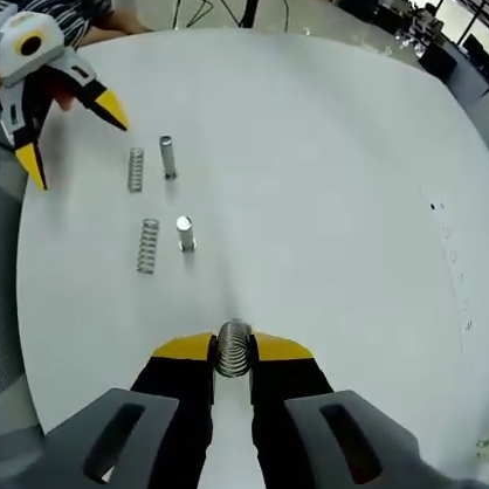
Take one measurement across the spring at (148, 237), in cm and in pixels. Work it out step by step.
True size ≈ 5.5 cm
Opposite edges: (144, 273), (151, 219)
Size in pixels = √((151 − 144)² + (273 − 219)²) = 54 px
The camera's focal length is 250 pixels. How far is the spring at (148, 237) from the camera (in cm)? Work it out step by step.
Depth = focal length × true size ÷ size in pixels = 250 × 5.5 ÷ 54 = 25.5 cm
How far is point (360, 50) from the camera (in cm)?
47.9
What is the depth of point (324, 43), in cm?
45.2
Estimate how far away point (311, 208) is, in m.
0.269
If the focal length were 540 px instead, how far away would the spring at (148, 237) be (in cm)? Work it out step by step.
Depth = focal length × true size ÷ size in pixels = 540 × 5.5 ÷ 54 = 55.0 cm
